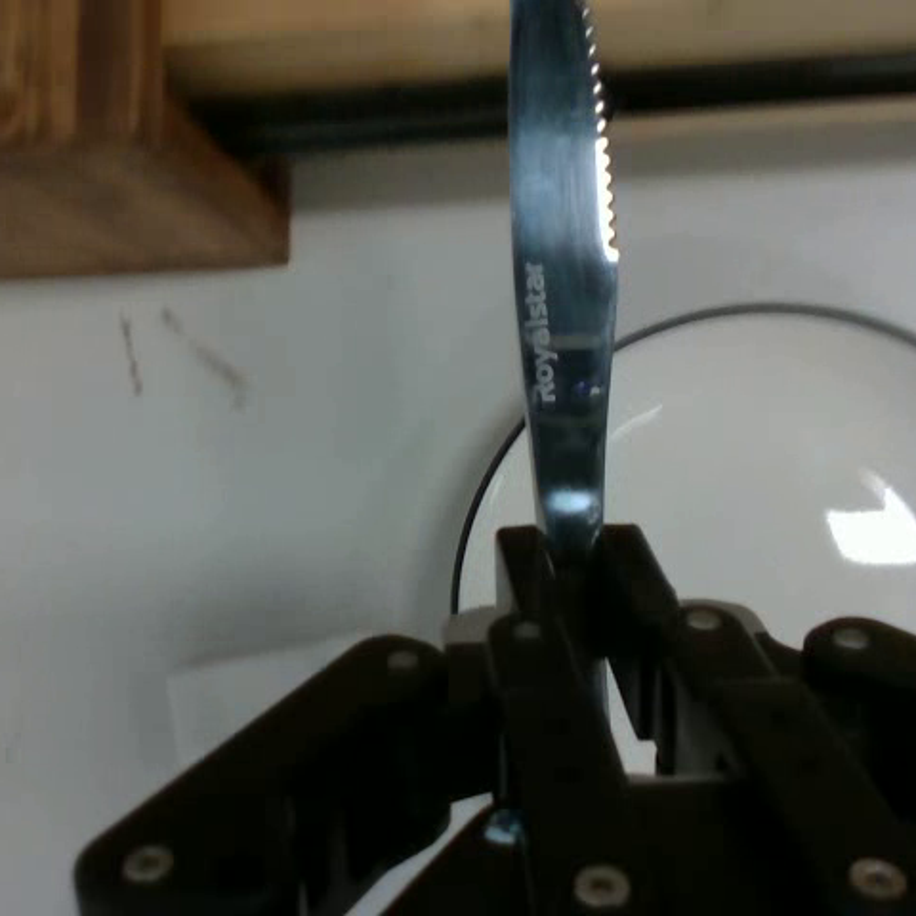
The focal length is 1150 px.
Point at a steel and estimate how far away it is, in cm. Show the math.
Location: (563, 233)
Opposite edges: (516, 282), (617, 277)
Size in the image = √((617 − 516)² + (282 − 277)²) = 101 px
True size ≈ 1.5 cm
Distance = focal length × true size / size in the image = 1150 × 1.5 / 101 = 17.1 cm
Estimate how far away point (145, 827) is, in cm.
11.1
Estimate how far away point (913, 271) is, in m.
0.37
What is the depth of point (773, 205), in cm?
37.8
